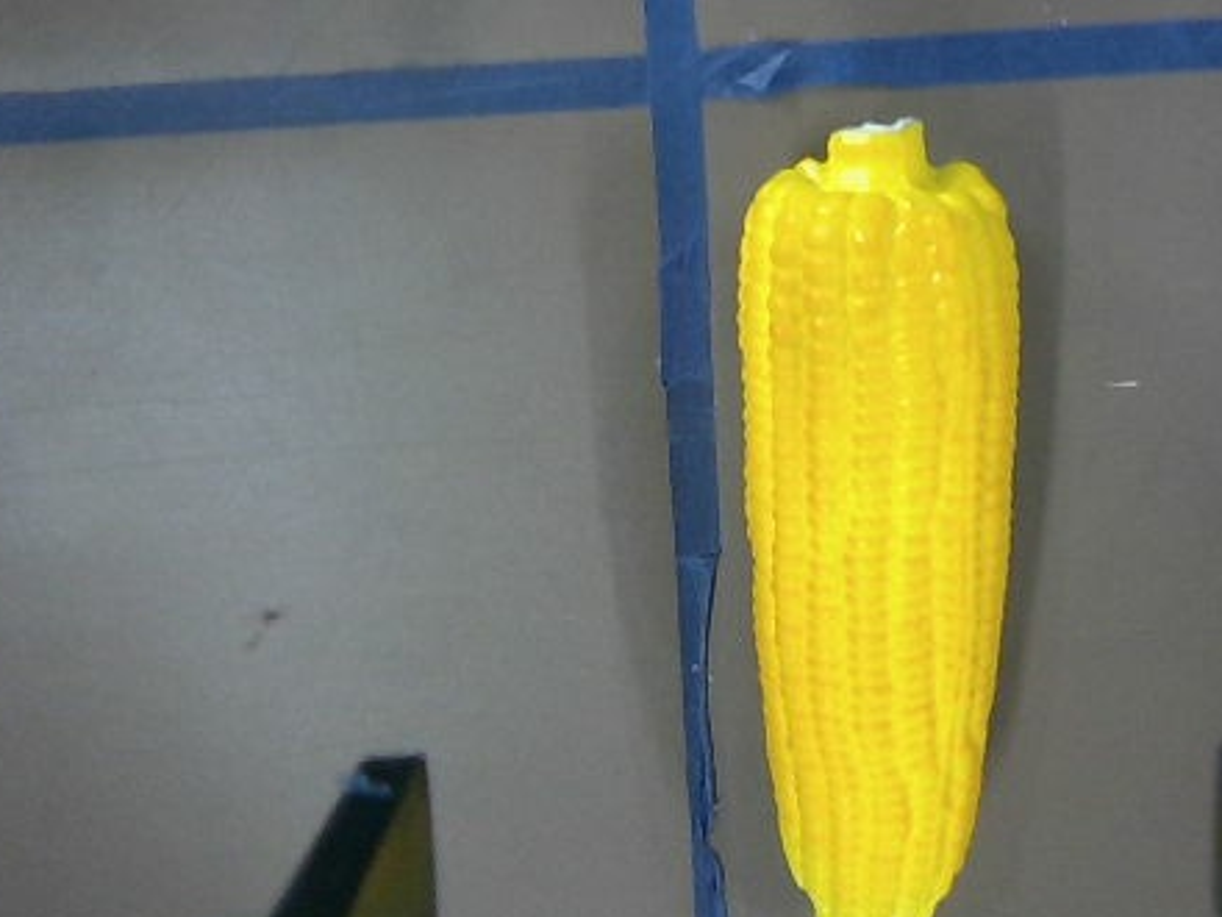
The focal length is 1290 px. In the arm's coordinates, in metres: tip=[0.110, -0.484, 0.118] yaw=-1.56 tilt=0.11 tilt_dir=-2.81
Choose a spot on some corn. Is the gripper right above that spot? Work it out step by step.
Corn: at (876, 259)
Spot straight below the gripper: (772, 541)
Error right in the image ≈ 0.019 m
Error up in the image ≈ 0.053 m
Image right, in the arm's axes = (cos(yaw), sin(yaw)) = (cos(-1.56), sin(-1.56)) = (0.011, -1.000)
Image up, in the arm's axes = (-sin(yaw), cos(yaw)) = (1.000, 0.011)
Move = error right * image right + error up * image up = 0.019 * (0.011, -1.000) + 0.053 * (1.000, 0.011) = (0.053, -0.018) m
Target = tip + move = (0.110, -0.484) + (0.053, -0.018) = (0.163, -0.502) m
Distance to move = sqrt(0.053^2 + (-0.018)^2) = 0.056 m
Lined up (within 0.02 m)? 0.056 >= 0.02, so no
